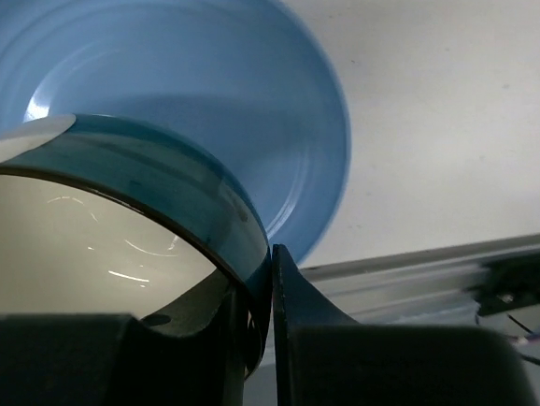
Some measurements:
Pixel 269,154 appears at a camera distance of 22 centimeters.
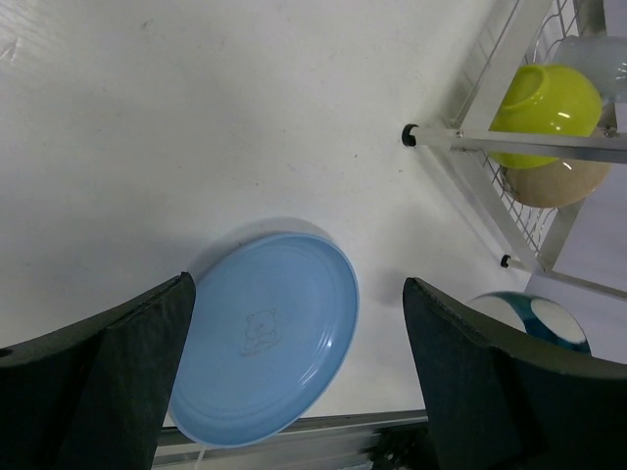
Pixel 33,148 appears at a camera distance of 21 centimeters.
